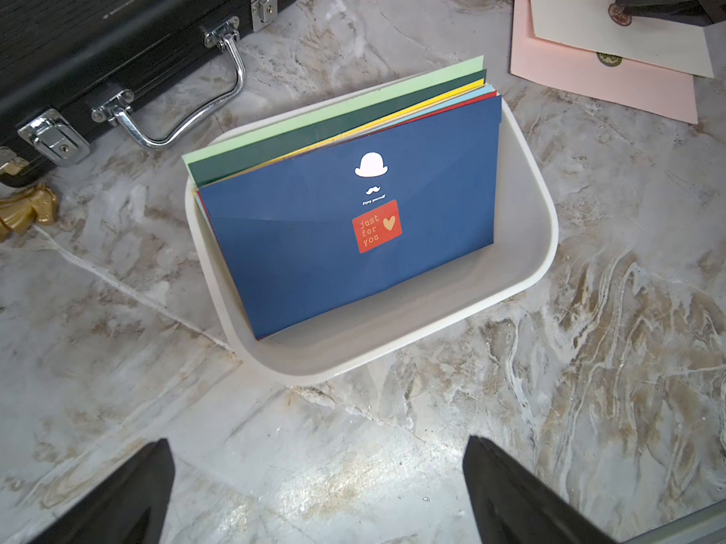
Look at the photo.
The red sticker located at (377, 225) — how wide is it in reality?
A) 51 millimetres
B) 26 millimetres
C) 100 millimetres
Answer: B) 26 millimetres
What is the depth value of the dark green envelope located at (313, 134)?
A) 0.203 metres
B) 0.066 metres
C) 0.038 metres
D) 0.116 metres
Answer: A) 0.203 metres
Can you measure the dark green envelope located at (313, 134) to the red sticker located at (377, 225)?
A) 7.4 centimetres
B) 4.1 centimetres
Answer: A) 7.4 centimetres
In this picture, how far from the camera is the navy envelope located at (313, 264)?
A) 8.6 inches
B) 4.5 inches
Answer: A) 8.6 inches
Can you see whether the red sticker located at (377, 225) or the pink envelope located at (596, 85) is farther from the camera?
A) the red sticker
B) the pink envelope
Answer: B) the pink envelope
